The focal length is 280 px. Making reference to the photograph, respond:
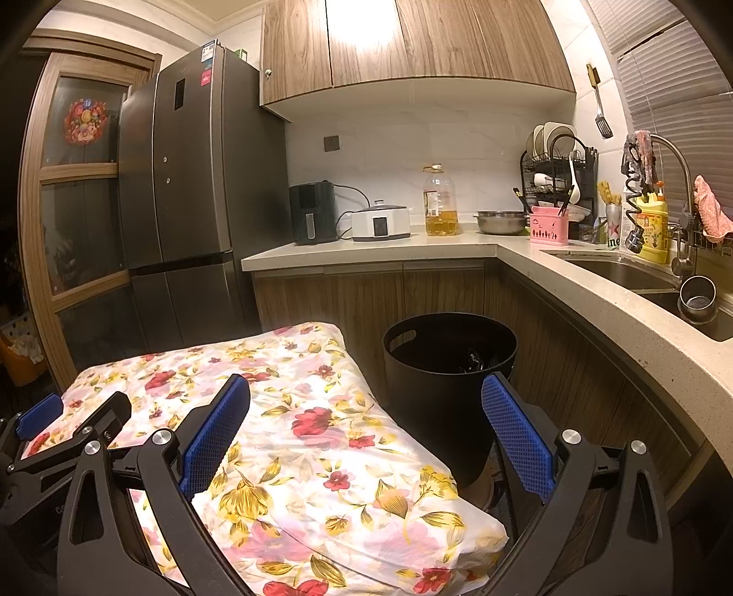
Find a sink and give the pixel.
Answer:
(614, 271)

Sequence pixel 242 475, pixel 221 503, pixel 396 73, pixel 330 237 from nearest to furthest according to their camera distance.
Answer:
pixel 221 503 < pixel 242 475 < pixel 396 73 < pixel 330 237

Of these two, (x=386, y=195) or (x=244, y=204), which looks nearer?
(x=244, y=204)

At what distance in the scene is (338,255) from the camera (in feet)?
3.36

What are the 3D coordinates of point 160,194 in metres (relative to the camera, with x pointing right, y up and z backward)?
(-0.890, 0.458, -0.933)

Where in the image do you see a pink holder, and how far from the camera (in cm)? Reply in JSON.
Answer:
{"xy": [548, 226], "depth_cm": 85.7}

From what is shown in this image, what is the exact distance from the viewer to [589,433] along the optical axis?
1.066 feet

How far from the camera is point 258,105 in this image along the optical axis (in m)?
1.10

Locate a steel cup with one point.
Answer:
[697,298]

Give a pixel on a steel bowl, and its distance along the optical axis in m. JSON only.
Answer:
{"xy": [499, 223], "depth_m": 1.196}

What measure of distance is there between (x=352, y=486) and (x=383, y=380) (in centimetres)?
91.2

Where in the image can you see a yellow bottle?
[653, 229]

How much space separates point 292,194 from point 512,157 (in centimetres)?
122.1

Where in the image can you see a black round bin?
(449, 366)

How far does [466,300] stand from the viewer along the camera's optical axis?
1.01m

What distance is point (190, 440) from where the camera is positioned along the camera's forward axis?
6.8 centimetres

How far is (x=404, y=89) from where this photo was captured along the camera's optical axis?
108.5 centimetres

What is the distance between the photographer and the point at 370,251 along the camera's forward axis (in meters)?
1.00

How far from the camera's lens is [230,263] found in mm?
1028

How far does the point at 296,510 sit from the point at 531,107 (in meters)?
1.91

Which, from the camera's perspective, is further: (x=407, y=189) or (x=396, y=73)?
(x=407, y=189)

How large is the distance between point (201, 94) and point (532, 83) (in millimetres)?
1439

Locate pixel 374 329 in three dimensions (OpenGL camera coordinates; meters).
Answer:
(0.039, -0.115, -1.106)
